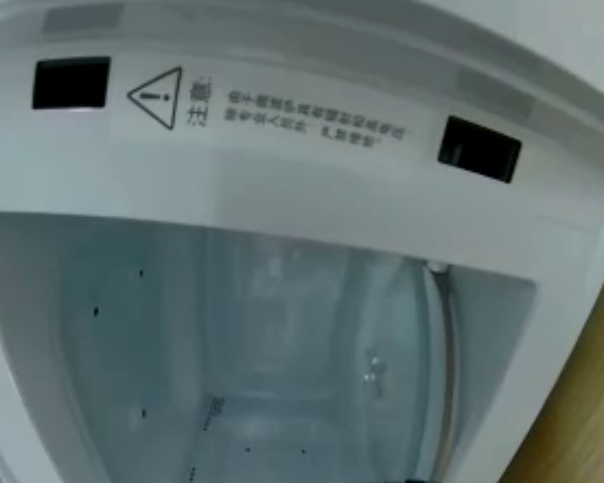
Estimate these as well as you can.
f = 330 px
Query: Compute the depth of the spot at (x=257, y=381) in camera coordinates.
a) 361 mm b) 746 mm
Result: a)
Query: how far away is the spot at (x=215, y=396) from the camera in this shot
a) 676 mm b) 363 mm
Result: b)
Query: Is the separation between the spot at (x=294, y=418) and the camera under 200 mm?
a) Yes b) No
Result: b)
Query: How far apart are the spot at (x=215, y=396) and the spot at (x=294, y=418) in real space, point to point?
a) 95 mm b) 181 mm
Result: a)
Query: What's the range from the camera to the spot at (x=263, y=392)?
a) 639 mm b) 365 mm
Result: b)
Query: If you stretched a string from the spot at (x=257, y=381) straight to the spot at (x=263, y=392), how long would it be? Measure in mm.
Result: 17 mm
